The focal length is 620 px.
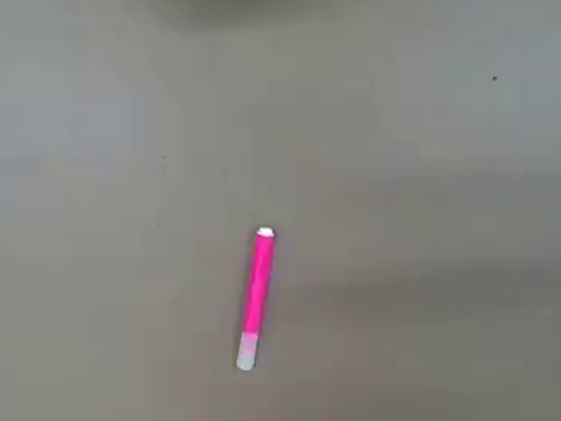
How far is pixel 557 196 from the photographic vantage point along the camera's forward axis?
1.900 feet

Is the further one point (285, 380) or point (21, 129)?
point (285, 380)

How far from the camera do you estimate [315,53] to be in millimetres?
550

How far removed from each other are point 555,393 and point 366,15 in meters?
0.399

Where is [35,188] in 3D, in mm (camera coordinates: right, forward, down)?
(-219, 542, -20)

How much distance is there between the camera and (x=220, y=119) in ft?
1.801

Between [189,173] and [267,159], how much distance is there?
7.0 cm

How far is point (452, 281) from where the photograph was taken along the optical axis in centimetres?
57.9

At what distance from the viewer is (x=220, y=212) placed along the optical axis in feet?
1.824

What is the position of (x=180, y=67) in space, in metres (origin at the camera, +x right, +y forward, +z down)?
(-0.087, 0.542, -0.123)

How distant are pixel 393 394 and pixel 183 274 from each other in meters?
0.231

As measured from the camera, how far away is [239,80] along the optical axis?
547mm

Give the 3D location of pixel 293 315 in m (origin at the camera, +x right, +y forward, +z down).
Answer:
(0.011, 0.569, 0.098)

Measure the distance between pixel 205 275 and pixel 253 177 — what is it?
0.326 feet

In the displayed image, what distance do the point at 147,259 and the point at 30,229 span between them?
10.8cm

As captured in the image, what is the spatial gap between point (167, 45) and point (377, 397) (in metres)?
0.376

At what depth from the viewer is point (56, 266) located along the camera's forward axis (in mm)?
549

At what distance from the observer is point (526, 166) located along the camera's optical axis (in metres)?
0.575

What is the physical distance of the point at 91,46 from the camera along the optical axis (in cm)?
53.5

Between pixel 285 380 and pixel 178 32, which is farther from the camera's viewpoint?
pixel 285 380
